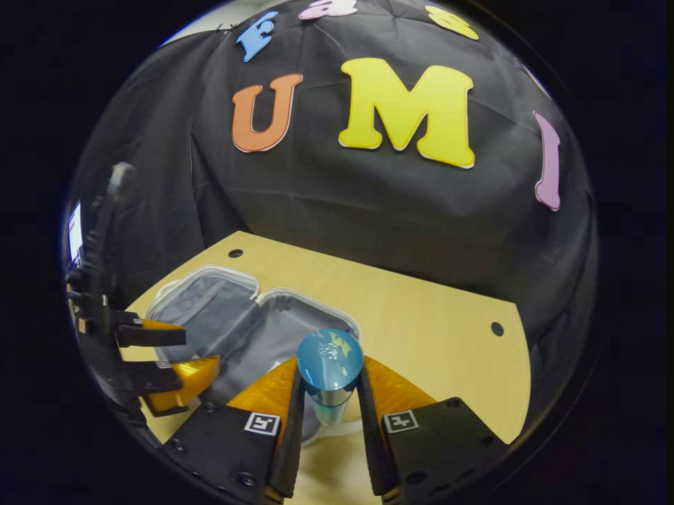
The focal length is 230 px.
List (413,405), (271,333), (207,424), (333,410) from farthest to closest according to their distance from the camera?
(271,333) → (333,410) → (413,405) → (207,424)

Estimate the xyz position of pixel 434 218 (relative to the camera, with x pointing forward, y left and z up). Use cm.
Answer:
(57.0, -25.9, 10.7)

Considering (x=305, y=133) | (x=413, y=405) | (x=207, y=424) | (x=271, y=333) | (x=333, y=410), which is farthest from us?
(x=305, y=133)

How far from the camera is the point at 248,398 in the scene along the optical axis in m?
0.079

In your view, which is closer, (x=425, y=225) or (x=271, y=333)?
(x=271, y=333)

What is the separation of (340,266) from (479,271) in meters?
0.428

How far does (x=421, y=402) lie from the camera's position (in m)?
0.075

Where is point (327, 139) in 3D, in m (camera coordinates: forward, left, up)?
(0.537, 0.020, 0.335)

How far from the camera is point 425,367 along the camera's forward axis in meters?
0.375

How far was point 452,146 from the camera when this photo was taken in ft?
1.511

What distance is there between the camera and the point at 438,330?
0.460m

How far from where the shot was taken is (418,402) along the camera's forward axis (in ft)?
0.246

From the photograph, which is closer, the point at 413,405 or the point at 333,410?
the point at 413,405

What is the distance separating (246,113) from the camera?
52.0 centimetres

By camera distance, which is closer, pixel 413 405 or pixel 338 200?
pixel 413 405

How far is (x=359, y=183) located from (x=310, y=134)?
0.652ft

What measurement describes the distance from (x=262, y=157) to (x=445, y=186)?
50.5 cm

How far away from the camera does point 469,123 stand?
1.349 ft

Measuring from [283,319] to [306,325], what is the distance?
0.170ft

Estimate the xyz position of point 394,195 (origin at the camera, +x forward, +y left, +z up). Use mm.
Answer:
(569, -148, 170)

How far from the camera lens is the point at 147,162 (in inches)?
19.43

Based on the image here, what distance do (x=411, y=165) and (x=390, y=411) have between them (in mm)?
573

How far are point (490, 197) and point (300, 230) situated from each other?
0.554 meters
